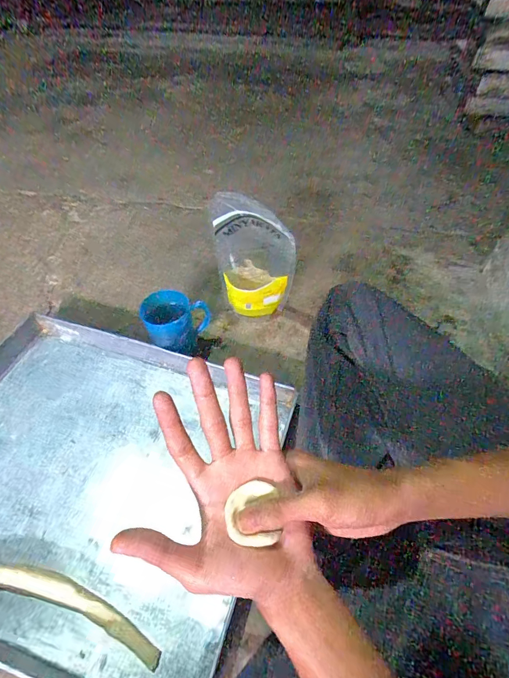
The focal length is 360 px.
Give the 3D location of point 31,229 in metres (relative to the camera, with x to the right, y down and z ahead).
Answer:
(-0.524, -0.258, 0.838)

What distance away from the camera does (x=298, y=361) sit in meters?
0.65

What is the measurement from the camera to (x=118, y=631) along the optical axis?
0.42 metres

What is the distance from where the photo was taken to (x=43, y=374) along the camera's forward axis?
2.040 ft

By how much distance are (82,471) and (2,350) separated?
284 mm

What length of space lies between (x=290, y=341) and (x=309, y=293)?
4.70 inches

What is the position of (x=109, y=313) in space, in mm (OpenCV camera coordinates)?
(-297, -52, 731)

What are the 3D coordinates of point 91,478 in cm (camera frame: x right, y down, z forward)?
(-24.1, 20.6, 52.8)

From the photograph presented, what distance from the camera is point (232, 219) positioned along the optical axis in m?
0.58

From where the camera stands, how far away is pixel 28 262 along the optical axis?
781mm

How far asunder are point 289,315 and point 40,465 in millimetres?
509

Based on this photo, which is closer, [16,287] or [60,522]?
[60,522]

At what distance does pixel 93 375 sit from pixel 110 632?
0.37 meters

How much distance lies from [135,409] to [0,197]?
0.71 m

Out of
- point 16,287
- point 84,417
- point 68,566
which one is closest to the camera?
point 68,566

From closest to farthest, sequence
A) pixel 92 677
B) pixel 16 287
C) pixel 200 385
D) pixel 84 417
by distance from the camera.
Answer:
pixel 200 385 < pixel 92 677 < pixel 84 417 < pixel 16 287

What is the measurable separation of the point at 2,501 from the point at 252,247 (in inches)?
21.11

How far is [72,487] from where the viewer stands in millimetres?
517

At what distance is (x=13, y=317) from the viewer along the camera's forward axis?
0.70 m

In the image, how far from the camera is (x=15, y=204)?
879 mm

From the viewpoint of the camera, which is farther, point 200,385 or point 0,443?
point 0,443

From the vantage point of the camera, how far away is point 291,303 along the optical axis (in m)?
0.74

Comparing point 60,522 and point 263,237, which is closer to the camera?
point 60,522
